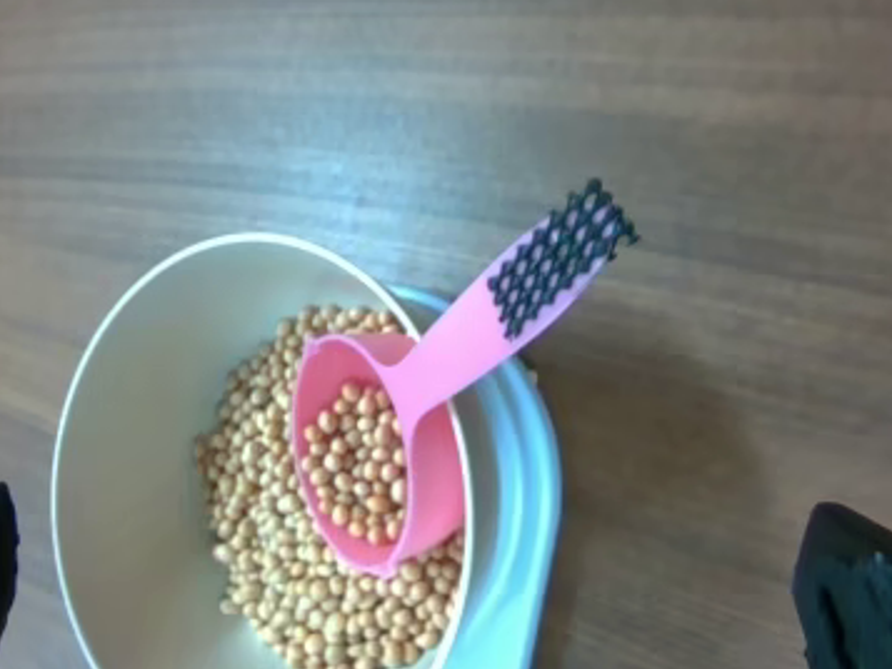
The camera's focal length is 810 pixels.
Which way the white bowl at [193, 320] moves to reach the scoop at [530, 283], left or right in the image: right.
Along the camera's depth axis, the scoop at [530, 283] relative to the white bowl at [193, 320] is closer.
